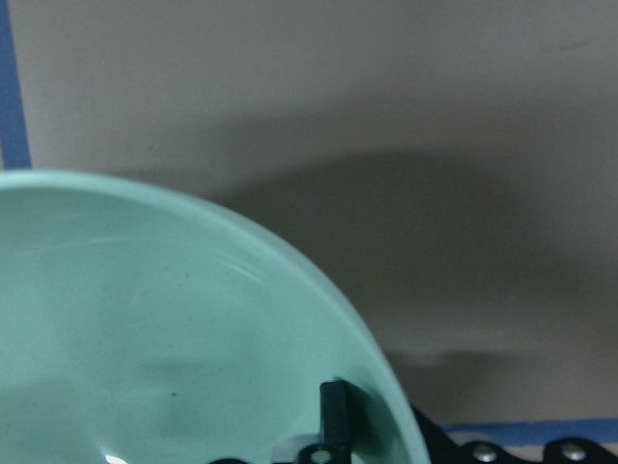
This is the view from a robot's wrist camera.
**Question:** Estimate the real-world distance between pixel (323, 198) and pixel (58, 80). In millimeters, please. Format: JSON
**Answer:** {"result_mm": 95}

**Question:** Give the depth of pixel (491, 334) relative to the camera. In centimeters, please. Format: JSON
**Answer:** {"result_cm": 17.0}

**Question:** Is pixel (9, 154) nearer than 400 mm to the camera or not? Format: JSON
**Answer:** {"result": true}

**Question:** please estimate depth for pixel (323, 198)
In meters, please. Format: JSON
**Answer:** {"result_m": 0.167}

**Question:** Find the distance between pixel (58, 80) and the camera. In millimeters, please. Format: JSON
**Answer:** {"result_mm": 166}

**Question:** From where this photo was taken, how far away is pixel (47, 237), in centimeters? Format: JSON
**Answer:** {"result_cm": 15.2}

